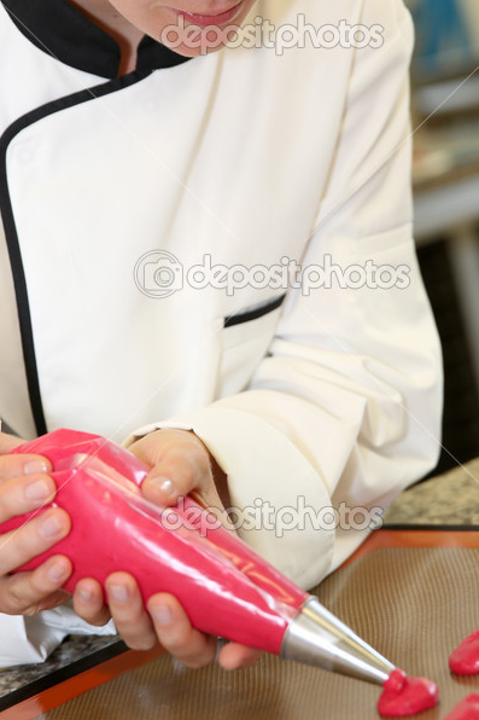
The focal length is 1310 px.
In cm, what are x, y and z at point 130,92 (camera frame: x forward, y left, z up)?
(112, 9, 23)

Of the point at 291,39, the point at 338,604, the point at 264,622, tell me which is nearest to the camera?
the point at 264,622

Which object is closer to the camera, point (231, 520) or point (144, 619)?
point (144, 619)

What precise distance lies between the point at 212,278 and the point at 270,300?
0.07 m

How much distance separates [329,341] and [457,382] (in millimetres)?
1400

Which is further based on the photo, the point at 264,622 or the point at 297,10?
the point at 297,10

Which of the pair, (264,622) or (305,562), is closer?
(264,622)

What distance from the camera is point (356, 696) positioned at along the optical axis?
838 millimetres

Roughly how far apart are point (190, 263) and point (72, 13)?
0.77 ft

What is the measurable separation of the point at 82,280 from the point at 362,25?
1.23ft

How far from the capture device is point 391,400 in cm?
116

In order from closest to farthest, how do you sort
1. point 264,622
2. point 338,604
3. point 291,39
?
point 264,622 → point 338,604 → point 291,39

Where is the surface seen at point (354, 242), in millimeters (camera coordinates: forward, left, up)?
(1216, -107, 110)

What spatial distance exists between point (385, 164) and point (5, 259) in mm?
374

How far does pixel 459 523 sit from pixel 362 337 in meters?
0.20

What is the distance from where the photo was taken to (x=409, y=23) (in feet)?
4.11

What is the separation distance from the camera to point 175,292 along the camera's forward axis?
114 centimetres

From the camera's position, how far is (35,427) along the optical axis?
1.14 meters

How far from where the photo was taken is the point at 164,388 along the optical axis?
1.15 m

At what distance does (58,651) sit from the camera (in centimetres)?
103

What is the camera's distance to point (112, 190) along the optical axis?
3.66ft

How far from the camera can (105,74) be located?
110cm

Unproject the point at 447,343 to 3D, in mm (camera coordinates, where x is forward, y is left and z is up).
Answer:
(2558, -408, 32)
